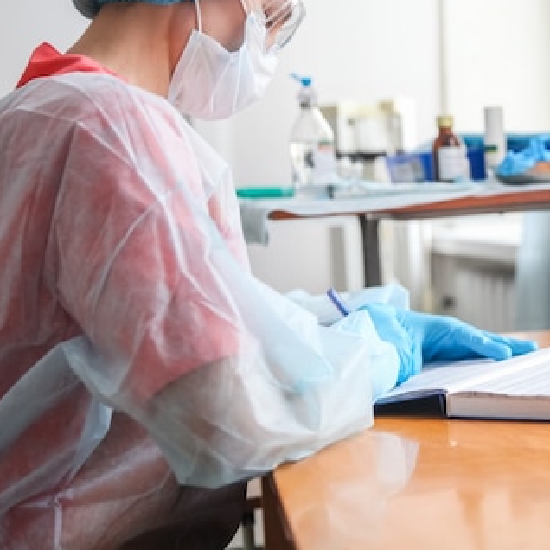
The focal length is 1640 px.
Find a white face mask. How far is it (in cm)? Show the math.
Location: (222, 73)
Edge pixels: (173, 104), (265, 45)
Span in the image = √((265 - 173)² + (104 - 45)²) = 109 px
True span ≈ 12.0 cm
Distance from the camera = focal length × true span / span in the image = 1640 × 12.0 / 109 = 180.6 cm
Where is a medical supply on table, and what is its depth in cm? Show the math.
Location: (312, 146)
Edge pixels: (306, 76), (315, 196)
Span in the image = √((315 - 306)² + (196 - 76)²) = 120 px
True span ≈ 20.2 cm
Distance from the camera = focal length × true span / span in the image = 1640 × 20.2 / 120 = 276.1 cm
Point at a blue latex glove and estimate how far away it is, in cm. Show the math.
Location: (438, 338)
Edge pixels: (358, 310), (533, 350)
Span in the image = √((533 - 358)² + (350 - 310)²) = 180 px
True span ≈ 18.9 cm
Distance from the camera = focal length × true span / span in the image = 1640 × 18.9 / 180 = 172.2 cm
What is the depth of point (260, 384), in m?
1.420
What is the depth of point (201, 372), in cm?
139.0
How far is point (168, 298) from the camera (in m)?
1.392
